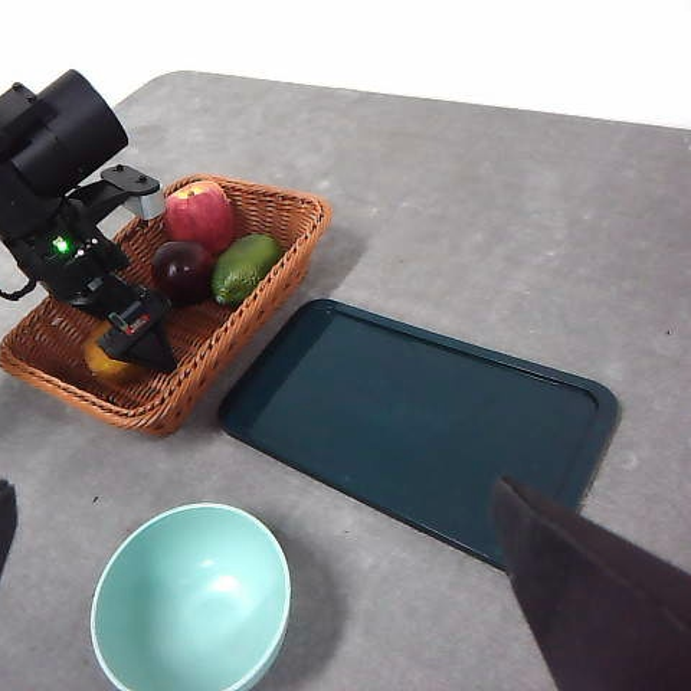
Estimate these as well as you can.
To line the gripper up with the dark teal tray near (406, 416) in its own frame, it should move 11.6 cm to the right and 15.9 cm down.
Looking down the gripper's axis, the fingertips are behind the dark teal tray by 33.6 cm.
